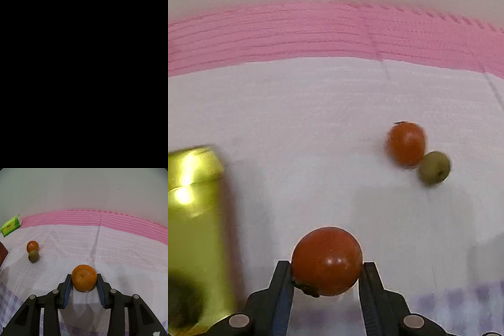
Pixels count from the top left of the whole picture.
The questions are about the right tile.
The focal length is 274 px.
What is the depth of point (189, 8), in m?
0.299
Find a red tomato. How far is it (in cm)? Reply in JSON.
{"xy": [326, 268], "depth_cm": 11.1}
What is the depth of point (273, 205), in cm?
19.6
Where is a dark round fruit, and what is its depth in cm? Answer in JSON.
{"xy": [170, 297], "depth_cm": 13.9}
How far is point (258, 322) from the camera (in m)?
0.079
